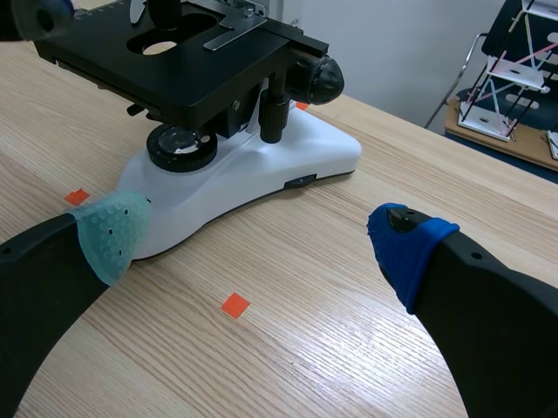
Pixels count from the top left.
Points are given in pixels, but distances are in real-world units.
What is the distance between point (212,51) and point (352,225), measured point to point? 238 millimeters
What's the distance to point (155,294) from the camera position? 311 millimeters
Quick one: depth of point (352,225)? 387 millimeters
What distance separates point (458,81) from the camera? 1208 millimeters
I need to know which of point (212,51) and point (256,128) is farther from the camera. Point (256,128)
Is point (74,124) more in the foreground than point (536,92)? (Y/N) Y
